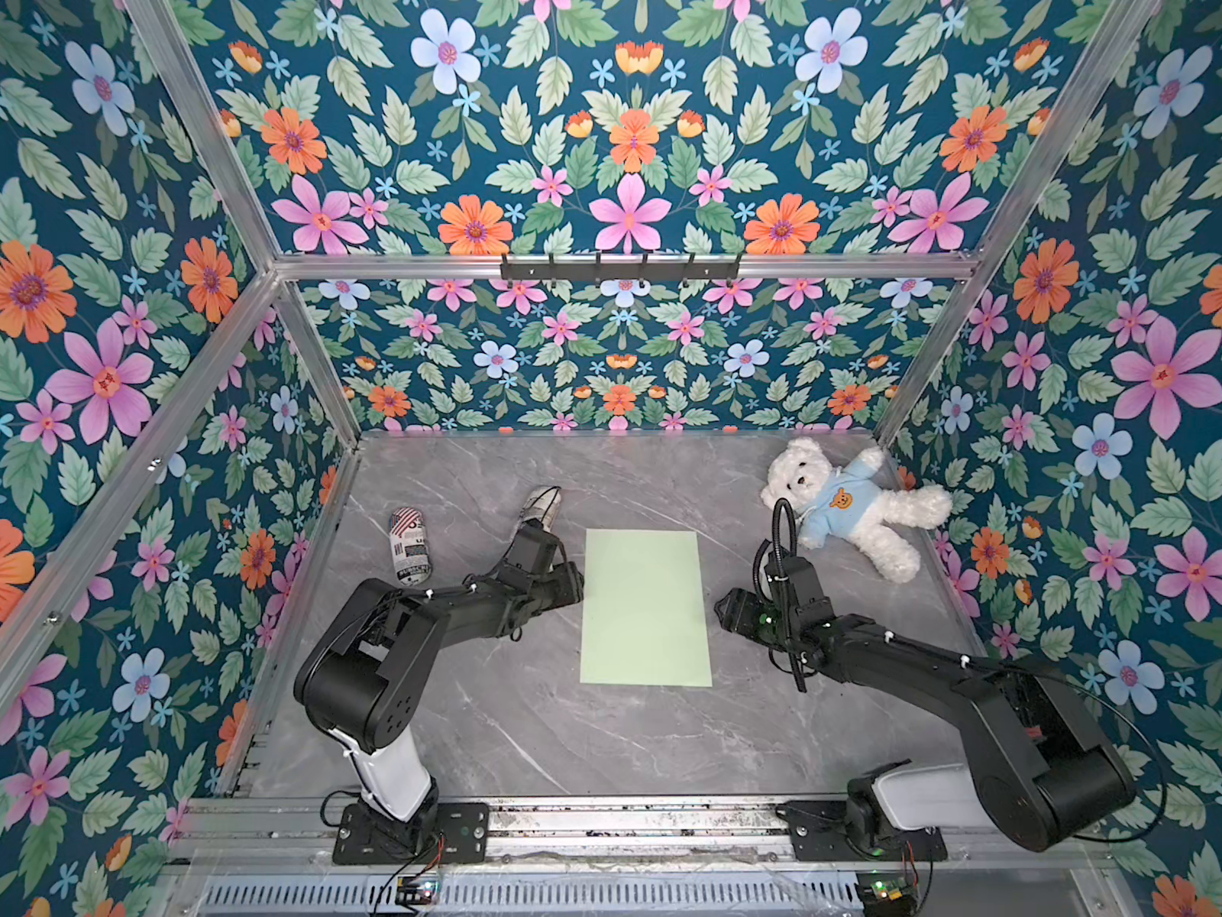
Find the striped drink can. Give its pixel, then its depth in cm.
(412, 560), 99.0 cm
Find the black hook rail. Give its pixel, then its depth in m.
(692, 271), 0.931 m
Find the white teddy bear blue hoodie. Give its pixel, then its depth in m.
(826, 498), 1.029 m
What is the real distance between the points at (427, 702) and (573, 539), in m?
0.37
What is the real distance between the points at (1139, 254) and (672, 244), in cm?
61.2
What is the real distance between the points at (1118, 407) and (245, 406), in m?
1.27
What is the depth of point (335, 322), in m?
1.05
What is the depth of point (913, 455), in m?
1.18
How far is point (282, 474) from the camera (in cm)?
102.6
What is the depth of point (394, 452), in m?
1.21
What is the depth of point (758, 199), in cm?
87.7
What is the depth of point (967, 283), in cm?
95.8
